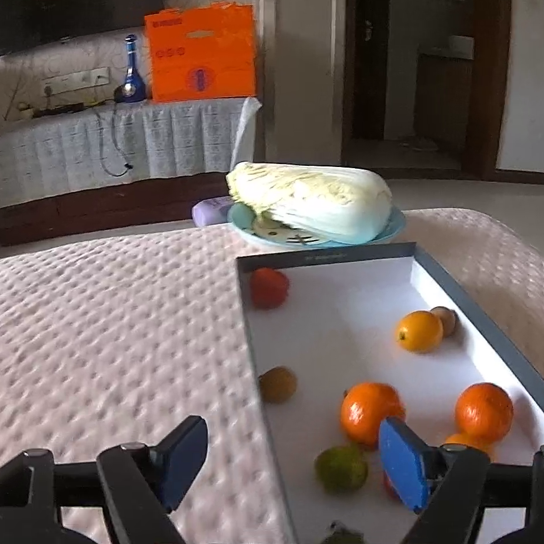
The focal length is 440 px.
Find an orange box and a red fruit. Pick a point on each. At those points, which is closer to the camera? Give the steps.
Orange box: at (202, 50), depth ~ 139.5 cm
Red fruit: at (267, 284), depth ~ 37.4 cm
Comparison: 37.4 < 139.5
Answer: red fruit
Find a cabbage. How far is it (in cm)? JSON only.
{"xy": [346, 204], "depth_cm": 44.6}
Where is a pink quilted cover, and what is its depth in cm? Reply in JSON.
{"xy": [77, 350], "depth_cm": 33.9}
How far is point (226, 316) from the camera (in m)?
0.382
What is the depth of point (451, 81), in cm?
267.7
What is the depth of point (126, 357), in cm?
33.4
